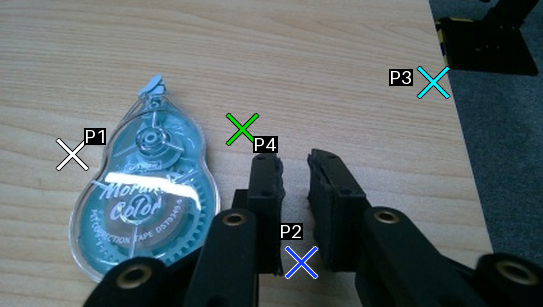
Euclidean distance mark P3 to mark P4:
10.7 cm
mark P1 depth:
12.9 cm
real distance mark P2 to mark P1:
11.5 cm
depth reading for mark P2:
10.3 cm
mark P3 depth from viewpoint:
15.1 cm
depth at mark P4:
13.5 cm
